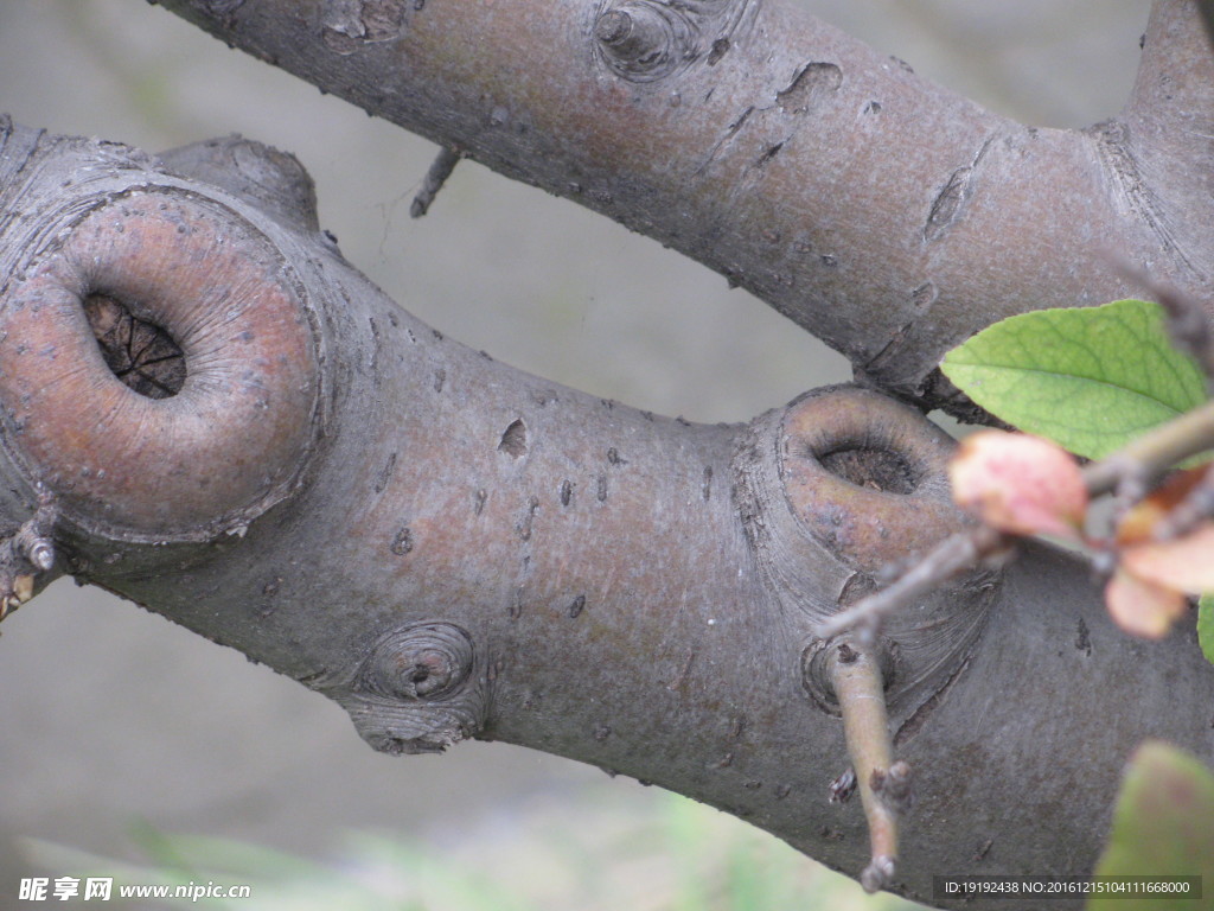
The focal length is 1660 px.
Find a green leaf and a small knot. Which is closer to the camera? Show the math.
Green leaf: at (1079, 373), depth ≈ 25.4 cm
Small knot: at (416, 663), depth ≈ 31.5 cm
Depths: 25.4 < 31.5
Closer to the camera: green leaf
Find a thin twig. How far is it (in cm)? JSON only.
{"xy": [870, 757], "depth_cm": 26.0}
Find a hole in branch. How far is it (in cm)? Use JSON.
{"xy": [135, 348], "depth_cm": 30.0}
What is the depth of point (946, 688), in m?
0.335
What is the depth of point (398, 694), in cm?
32.2
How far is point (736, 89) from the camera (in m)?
0.335
